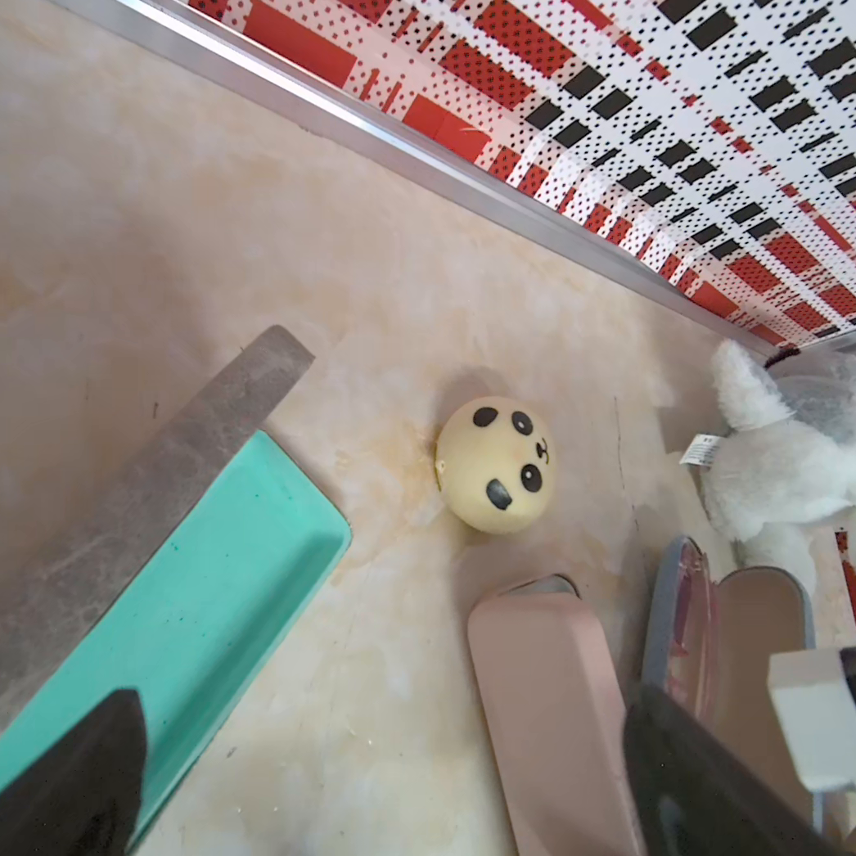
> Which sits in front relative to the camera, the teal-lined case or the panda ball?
the teal-lined case
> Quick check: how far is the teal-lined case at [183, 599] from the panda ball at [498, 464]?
15.2 cm
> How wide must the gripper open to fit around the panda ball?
6.1 cm
